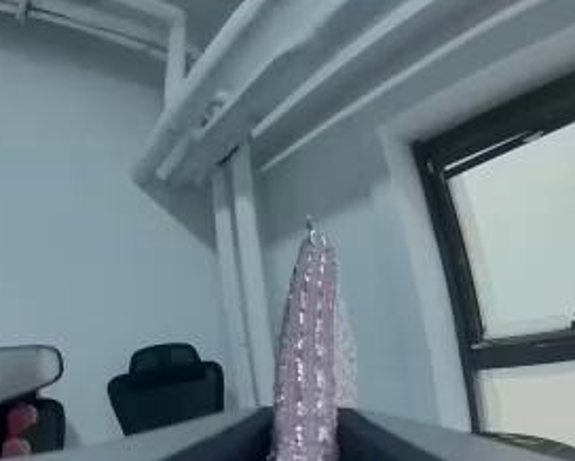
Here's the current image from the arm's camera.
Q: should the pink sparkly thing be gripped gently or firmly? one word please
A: gently
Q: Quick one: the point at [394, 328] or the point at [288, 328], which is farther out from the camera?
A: the point at [394, 328]
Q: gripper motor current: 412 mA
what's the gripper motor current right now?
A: the gripper motor current is 412 mA.
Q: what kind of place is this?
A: an indoor room, like an office
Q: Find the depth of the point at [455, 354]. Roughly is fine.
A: 102 centimetres
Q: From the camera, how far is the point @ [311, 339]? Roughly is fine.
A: 11 centimetres
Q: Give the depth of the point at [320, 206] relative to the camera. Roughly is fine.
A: 134 centimetres
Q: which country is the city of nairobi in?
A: nairobi is in kenya.
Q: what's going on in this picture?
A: a pink, sparkly piece of fabric-like material stands upright in front of the camera, in a room with white pipes overhead, dark chairs and a black-framed window.
